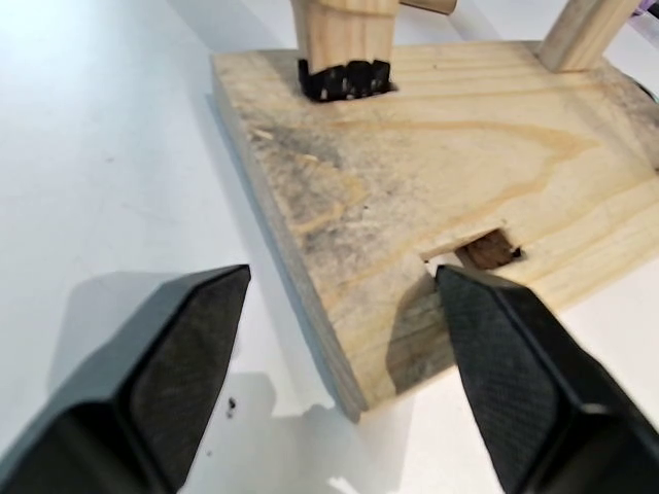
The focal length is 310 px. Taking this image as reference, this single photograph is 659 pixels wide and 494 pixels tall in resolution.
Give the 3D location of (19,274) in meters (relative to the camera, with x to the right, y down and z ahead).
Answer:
(-0.110, 0.004, 0.108)

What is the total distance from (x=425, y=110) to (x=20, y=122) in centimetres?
18.1

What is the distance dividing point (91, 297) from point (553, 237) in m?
0.171

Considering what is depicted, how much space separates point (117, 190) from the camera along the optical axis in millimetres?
130

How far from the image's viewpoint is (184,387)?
6.5cm

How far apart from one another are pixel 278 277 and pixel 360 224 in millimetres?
39

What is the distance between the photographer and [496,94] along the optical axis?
0.163 metres

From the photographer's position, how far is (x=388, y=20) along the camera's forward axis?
5.10 inches

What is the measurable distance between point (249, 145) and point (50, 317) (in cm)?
9.1

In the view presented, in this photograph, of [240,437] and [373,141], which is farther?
[373,141]

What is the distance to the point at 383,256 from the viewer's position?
0.106 metres

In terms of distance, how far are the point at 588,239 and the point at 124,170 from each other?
19.5cm

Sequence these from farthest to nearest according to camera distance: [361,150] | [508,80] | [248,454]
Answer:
[508,80]
[361,150]
[248,454]

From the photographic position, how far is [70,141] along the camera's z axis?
0.136 m

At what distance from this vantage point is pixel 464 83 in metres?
0.161

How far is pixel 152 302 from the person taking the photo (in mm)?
67

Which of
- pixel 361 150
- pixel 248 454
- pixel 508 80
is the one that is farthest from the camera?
pixel 508 80

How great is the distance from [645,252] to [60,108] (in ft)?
0.881

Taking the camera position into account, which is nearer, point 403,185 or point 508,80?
point 403,185

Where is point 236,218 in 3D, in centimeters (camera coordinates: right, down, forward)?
(-4.1, -1.9, 13.4)

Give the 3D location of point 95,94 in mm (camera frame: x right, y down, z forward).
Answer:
(-115, -82, 151)

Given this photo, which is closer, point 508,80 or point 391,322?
point 391,322

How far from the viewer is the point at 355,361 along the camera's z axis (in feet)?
0.295
